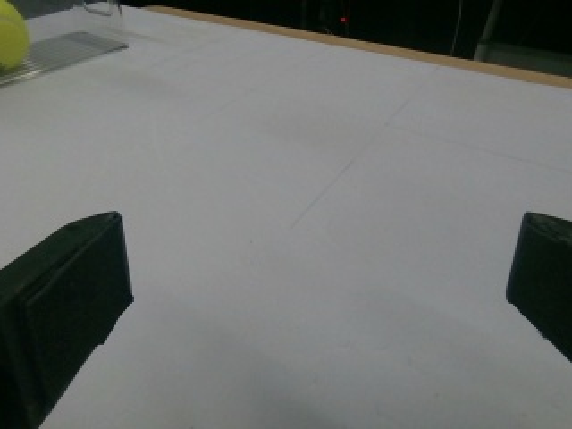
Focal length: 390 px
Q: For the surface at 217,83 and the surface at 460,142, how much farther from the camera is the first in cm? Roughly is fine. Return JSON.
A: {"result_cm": 8}
